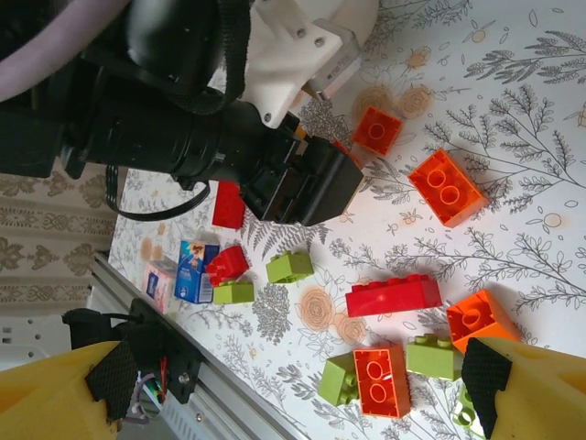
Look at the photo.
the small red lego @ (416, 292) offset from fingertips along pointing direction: 13.1 cm
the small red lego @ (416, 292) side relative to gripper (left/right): right
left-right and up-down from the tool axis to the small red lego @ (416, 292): 8.3 cm right, 7.7 cm down
